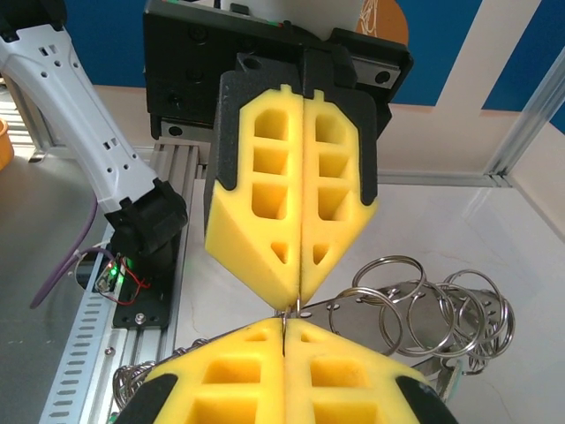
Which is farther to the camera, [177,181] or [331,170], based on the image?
[177,181]

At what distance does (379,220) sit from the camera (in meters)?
0.65

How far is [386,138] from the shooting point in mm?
775

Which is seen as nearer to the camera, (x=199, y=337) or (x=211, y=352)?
(x=211, y=352)

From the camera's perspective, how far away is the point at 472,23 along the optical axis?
61.0cm

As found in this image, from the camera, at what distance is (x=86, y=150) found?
1.201ft

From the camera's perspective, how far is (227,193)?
95 mm

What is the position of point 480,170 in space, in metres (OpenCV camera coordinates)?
(0.505, -0.104, 0.869)

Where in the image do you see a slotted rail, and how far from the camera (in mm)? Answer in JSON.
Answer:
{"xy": [98, 353], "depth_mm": 419}

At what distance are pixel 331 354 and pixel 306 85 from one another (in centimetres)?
8.3

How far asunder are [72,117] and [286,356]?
1.246 feet

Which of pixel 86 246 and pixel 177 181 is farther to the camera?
pixel 177 181

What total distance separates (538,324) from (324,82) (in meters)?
0.59

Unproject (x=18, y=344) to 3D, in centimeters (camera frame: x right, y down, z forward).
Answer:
(-31.7, 16.0, 41.6)

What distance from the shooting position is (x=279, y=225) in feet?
0.32

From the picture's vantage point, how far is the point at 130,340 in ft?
1.43

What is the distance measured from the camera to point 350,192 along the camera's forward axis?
0.11 m

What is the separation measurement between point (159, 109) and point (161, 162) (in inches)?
23.15
